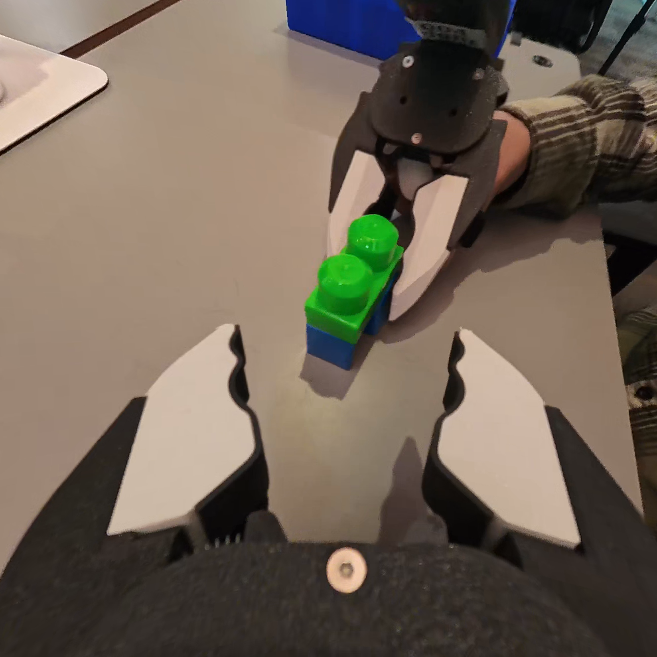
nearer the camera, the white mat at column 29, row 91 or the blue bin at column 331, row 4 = The white mat
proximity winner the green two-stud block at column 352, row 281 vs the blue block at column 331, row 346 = The green two-stud block
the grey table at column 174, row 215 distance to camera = 275 millimetres
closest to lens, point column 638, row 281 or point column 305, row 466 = Point column 305, row 466
